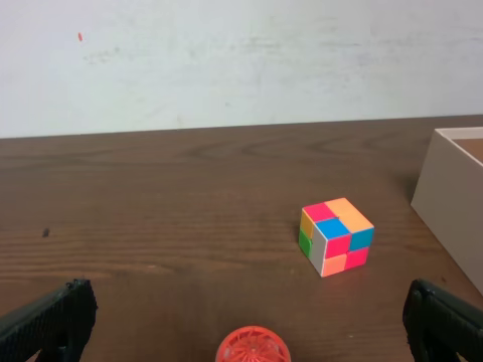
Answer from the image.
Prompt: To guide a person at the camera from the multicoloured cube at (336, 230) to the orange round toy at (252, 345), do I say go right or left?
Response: left

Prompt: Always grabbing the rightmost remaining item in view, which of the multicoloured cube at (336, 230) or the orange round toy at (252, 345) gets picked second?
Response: the orange round toy

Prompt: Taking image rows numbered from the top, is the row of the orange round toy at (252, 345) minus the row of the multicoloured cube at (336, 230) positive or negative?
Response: positive

